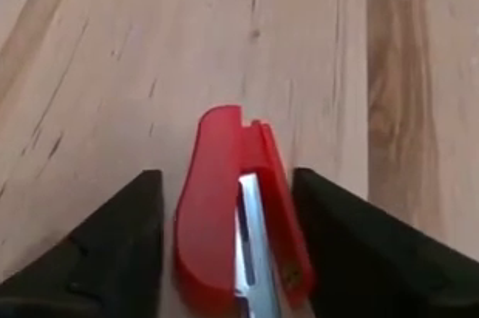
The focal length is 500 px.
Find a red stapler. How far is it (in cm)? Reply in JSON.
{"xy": [235, 213], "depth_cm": 8.7}
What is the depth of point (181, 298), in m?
0.093
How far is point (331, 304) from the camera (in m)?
0.083
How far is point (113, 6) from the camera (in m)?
0.132
